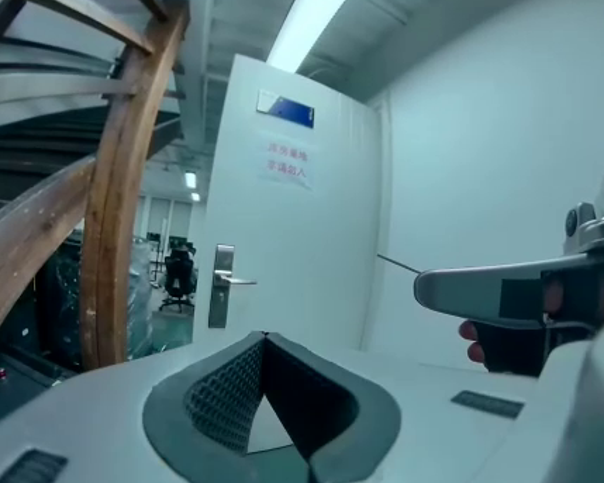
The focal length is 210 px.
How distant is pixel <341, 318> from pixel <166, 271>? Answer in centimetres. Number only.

333.4

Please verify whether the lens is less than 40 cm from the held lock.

no held lock visible

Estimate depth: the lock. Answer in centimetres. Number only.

75.5

